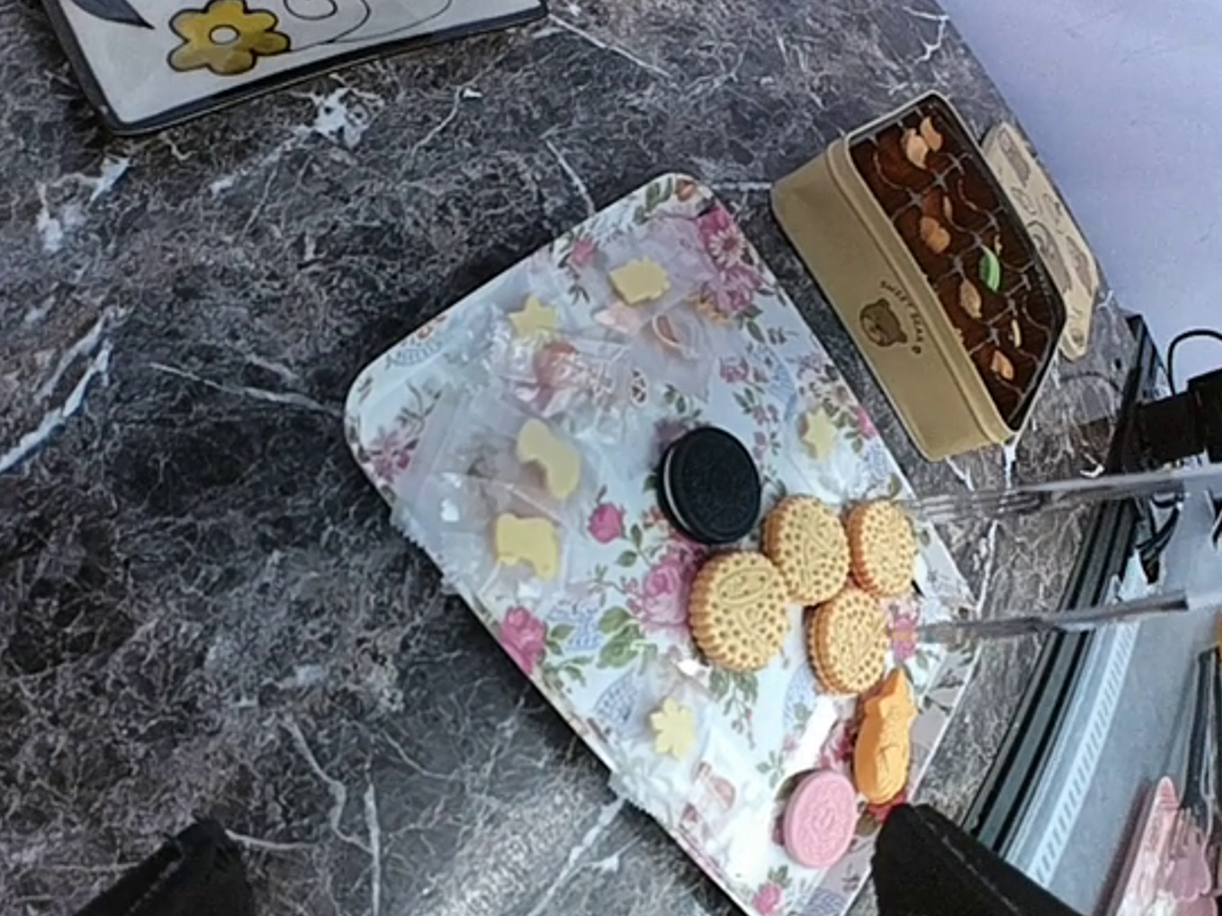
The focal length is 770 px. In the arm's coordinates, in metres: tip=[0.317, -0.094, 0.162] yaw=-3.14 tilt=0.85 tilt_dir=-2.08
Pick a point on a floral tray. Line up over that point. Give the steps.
Floral tray: at (599, 640)
Where the gripper would land: (324, 763)
Gap right in the image ≈ 0.096 m
Gap up in the image ≈ 0.041 m
Image right, in the arm's axes = (cos(yaw), sin(yaw)) = (cos(-3.14), sin(-3.14)) = (-1.000, -0.002)
Image up, in the arm's axes = (-sin(yaw), cos(yaw)) = (0.002, -1.000)
Move = gap right × image right + gap up × image up = 0.096 × (-1.000, -0.002) + 0.041 × (0.002, -1.000) = (-0.096, -0.041) m
Goal = tip + move = (0.317, -0.094) + (-0.096, -0.041) = (0.221, -0.135) m
Distance to move = √((-0.096)² + (-0.041)²) = 0.104 m
Lined up to begin with (within 0.02 m)? 0.104 ≥ 0.02, so no
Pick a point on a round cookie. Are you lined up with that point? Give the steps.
Round cookie: at (804, 539)
Where the gripper would land: (324, 763)
Gap right in the image ≈ 0.192 m
Gap up in the image ≈ 0.083 m
Image right, in the arm's axes = (cos(yaw), sin(yaw)) = (cos(-3.14), sin(-3.14)) = (-1.000, -0.002)
Image up, in the arm's axes = (-sin(yaw), cos(yaw)) = (0.002, -1.000)
Move = gap right × image right + gap up × image up = 0.192 × (-1.000, -0.002) + 0.083 × (0.002, -1.000) = (-0.192, -0.083) m
Goal = tip + move = (0.317, -0.094) + (-0.192, -0.083) = (0.125, -0.177) m
Distance to move = √((-0.192)² + (-0.083)²) = 0.209 m
Lined up (within 0.02 m)? 0.209 ≥ 0.02, so no
